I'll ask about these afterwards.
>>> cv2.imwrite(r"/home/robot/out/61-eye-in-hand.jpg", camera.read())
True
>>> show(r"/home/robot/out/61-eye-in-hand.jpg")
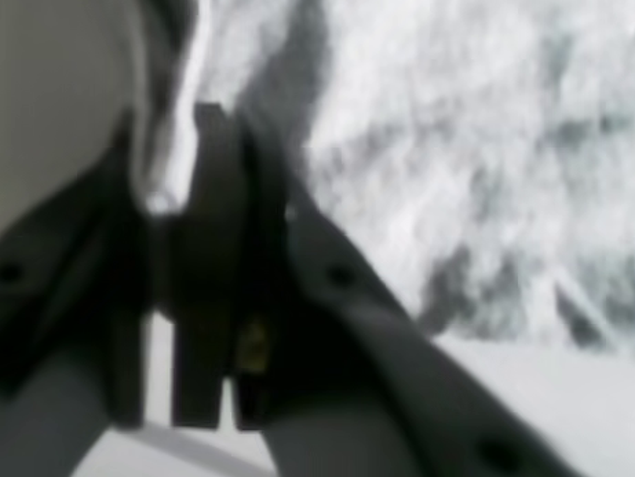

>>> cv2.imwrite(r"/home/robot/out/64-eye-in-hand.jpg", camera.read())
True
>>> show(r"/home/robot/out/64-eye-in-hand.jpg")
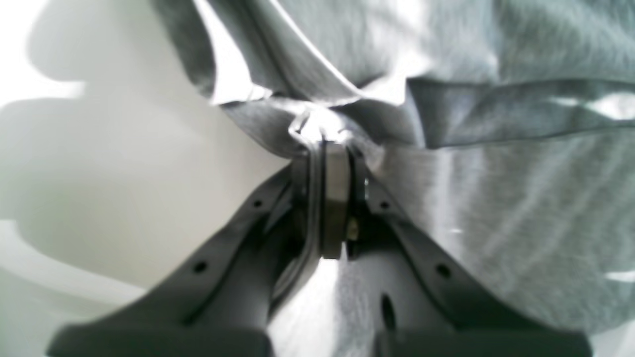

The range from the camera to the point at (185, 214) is 0.15 m.
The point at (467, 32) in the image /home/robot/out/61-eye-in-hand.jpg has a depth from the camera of 0.14 m.
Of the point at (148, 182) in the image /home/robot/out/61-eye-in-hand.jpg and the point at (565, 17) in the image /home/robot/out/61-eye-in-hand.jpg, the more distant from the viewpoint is the point at (565, 17) in the image /home/robot/out/61-eye-in-hand.jpg.
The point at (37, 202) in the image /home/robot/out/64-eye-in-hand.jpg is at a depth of 0.16 m.
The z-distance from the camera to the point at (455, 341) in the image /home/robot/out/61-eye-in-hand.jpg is 0.14 m.
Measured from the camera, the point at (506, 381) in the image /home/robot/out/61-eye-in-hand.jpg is 0.14 m away.
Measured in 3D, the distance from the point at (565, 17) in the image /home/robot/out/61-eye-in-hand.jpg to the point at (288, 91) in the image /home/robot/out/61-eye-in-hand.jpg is 0.06 m.
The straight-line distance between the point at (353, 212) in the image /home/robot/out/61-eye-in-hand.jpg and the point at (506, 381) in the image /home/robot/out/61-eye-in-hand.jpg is 0.04 m.
